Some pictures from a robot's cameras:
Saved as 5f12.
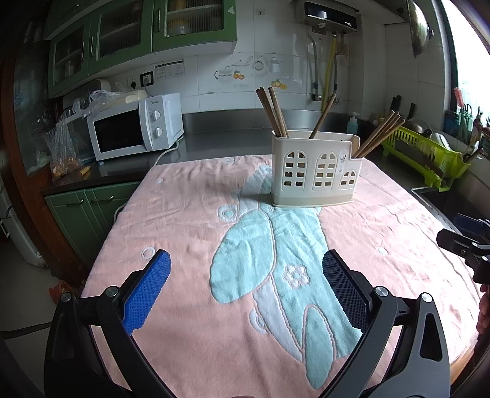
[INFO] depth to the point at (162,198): 41.6 cm
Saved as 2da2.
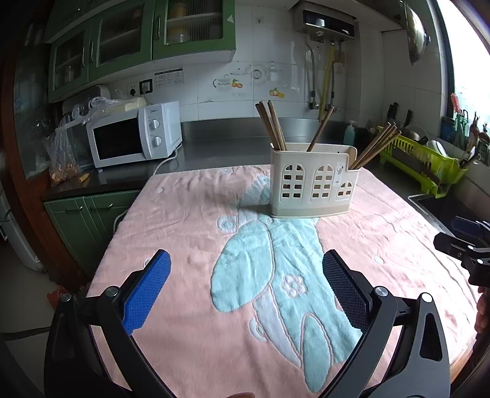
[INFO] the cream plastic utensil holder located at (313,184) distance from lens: 34.9 cm
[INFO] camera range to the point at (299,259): 29.1 cm
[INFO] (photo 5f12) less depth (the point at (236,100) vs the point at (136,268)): the point at (136,268)
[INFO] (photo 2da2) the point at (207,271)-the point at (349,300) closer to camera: the point at (349,300)
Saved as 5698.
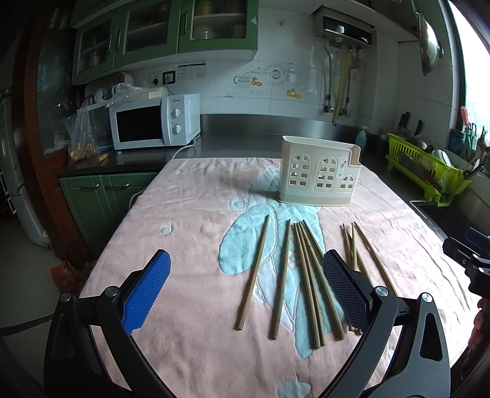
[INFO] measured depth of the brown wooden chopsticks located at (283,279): 24.9 cm
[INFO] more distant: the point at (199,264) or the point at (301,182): the point at (301,182)
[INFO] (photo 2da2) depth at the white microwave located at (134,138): 69.3 cm
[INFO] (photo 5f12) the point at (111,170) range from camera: 65.0 cm
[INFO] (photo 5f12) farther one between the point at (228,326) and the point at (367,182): the point at (367,182)
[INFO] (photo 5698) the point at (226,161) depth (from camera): 64.6 cm
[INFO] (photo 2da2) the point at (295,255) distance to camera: 29.7 cm
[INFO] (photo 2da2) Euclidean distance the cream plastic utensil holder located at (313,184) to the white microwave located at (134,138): 74.7 cm
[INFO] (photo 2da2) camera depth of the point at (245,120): 105.6 cm
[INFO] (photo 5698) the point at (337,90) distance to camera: 99.7 cm
